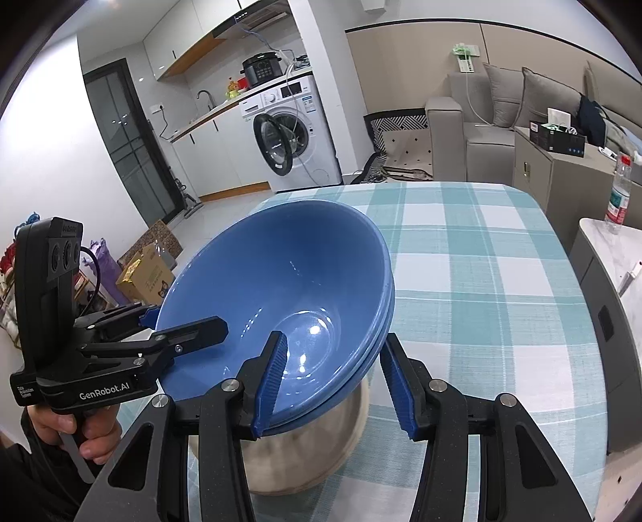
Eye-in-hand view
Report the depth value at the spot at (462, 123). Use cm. Estimated at 90 cm.
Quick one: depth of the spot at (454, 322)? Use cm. 25 cm.
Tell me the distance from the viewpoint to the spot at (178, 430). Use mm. About 61 mm from the camera.
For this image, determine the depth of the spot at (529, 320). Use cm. Its depth is about 22 cm.
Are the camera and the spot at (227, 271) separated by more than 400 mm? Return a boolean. false
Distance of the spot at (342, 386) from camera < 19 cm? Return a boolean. true
